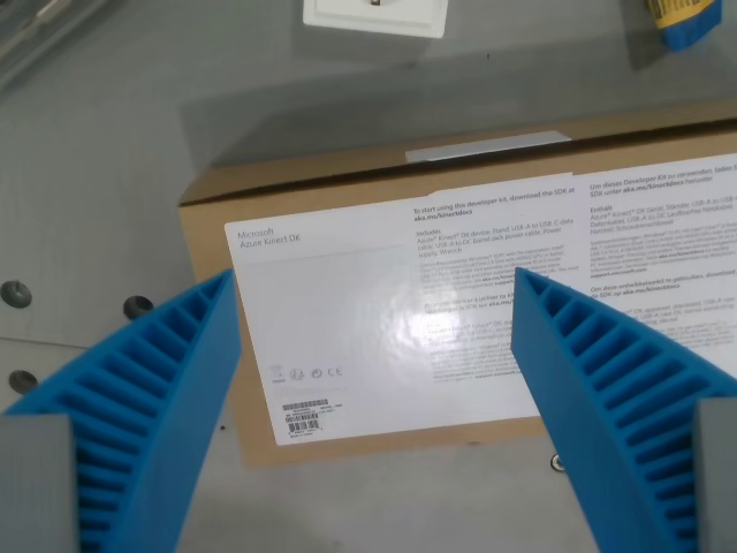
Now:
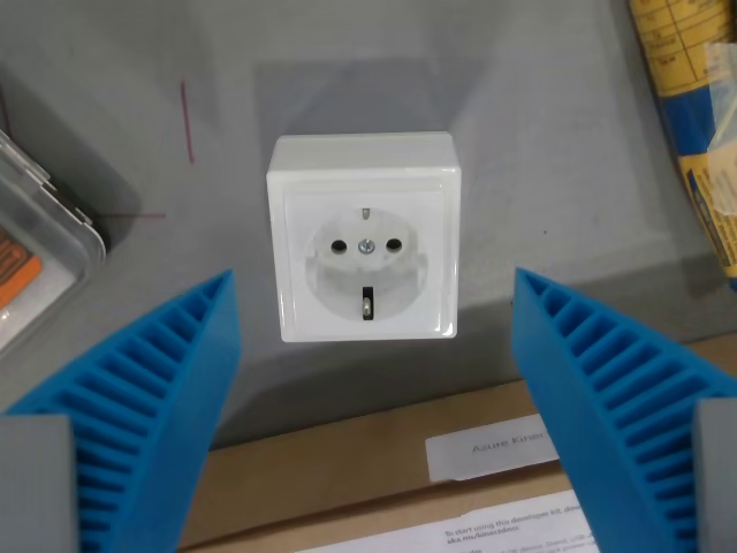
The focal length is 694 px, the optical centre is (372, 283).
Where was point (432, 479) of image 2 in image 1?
[408, 160]
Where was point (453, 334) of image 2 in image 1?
[441, 36]
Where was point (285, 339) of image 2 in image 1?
[305, 21]
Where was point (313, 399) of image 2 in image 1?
[314, 129]
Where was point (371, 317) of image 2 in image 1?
[378, 3]
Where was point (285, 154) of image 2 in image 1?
out of view
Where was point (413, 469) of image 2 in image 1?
[394, 161]
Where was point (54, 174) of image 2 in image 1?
out of view
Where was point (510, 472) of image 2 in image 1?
[472, 159]
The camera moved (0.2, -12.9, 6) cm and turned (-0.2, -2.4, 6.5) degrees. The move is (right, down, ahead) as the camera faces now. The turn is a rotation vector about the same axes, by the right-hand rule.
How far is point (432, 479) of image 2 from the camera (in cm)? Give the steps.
Same point in image 1: (408, 160)
Lens distortion: small
Without the rotation = (408, 160) rotated by (0.2, 2.4, -6.5) degrees = (423, 152)
Parallax in y = 152 - 479 = -327 px
Pixels from centre = 152 - 283 = -131 px
Depth = (focal length * move down - pixels from centre * move ahead) / parallax = (694 * (-12.9) - (-131) * 6) / (-327) = (-8952.6 - (-786)) / (-327) = -8166.6 / (-327) = 25.0 cm
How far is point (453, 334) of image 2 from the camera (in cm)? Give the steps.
Same point in image 1: (441, 36)
Lens distortion: small
Without the rotation = (441, 36) rotated by (0.2, 2.4, -6.5) degrees = (442, 24)
Parallax in y = 24 - 334 = -310 px
Pixels from centre = 24 - 283 = -259 px
Depth = (focal length * move down - pixels from centre * move ahead) / parallax = (694 * (-12.9) - (-259) * 6) / (-310) = (-8952.6 - (-1554)) / (-310) = -7398.6 / (-310) = 23.9 cm
